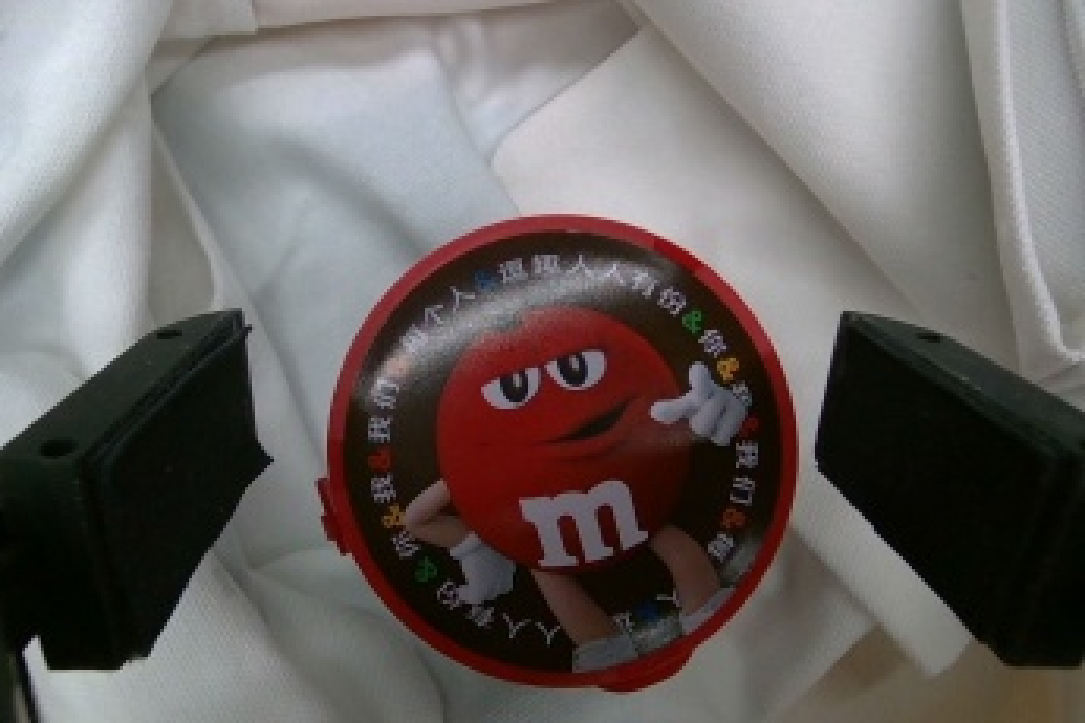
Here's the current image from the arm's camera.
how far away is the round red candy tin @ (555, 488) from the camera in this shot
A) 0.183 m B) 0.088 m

B

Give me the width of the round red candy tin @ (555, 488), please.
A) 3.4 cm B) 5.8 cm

B

